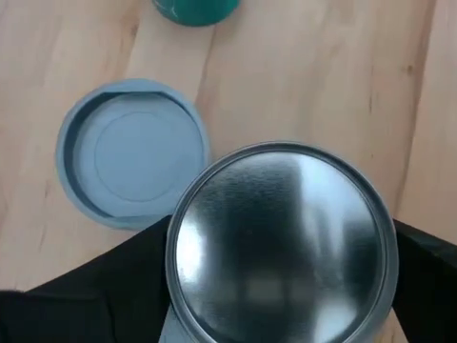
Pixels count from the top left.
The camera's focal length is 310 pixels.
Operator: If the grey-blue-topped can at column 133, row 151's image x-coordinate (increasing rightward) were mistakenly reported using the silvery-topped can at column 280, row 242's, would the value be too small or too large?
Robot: too large
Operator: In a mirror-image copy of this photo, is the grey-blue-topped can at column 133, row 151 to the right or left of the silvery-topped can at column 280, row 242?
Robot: right
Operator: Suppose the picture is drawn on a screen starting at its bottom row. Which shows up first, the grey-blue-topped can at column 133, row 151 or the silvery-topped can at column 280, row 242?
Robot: the silvery-topped can
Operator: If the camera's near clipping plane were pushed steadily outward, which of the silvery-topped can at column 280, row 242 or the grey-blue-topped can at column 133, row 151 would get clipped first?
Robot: the silvery-topped can
